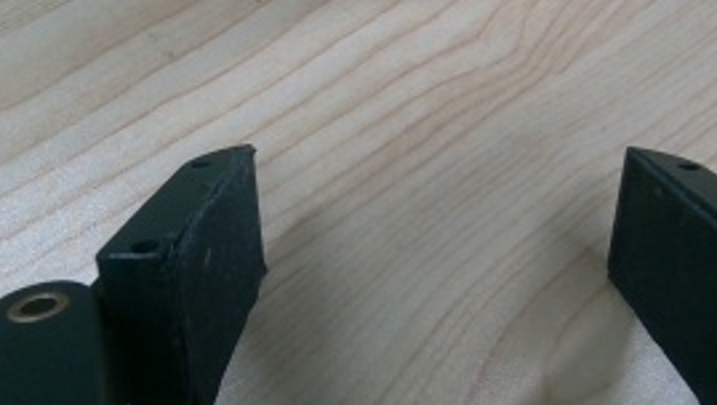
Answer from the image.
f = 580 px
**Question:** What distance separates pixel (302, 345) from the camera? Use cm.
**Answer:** 10.1 cm

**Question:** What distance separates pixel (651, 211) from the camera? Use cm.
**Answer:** 7.9 cm

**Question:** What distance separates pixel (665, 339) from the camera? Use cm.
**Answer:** 7.6 cm

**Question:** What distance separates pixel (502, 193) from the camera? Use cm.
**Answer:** 11.2 cm

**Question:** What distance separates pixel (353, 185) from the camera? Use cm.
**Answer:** 11.4 cm

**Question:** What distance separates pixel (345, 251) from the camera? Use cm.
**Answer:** 10.8 cm

